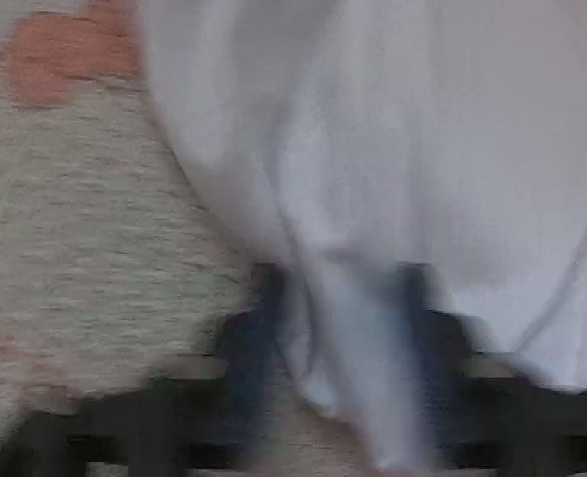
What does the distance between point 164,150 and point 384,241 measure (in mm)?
68

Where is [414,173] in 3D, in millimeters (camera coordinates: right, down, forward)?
(36, -19, 135)

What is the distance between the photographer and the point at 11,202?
0.116 m

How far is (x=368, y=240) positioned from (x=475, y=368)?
5.4 cm

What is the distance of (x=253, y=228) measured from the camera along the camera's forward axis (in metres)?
0.123

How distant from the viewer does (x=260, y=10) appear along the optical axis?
12.6 cm

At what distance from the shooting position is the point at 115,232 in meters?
0.126

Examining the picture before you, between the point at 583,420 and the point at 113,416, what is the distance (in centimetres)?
7.9

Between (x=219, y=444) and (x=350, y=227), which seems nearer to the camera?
(x=219, y=444)

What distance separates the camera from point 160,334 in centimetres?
12.7

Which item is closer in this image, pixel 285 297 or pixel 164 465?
pixel 164 465

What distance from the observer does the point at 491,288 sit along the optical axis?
5.67 inches

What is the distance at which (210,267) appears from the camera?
0.135m

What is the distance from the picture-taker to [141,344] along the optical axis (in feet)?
0.408

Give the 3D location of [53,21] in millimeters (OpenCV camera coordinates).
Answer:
(-78, -64, 124)

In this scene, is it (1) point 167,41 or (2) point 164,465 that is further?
(1) point 167,41
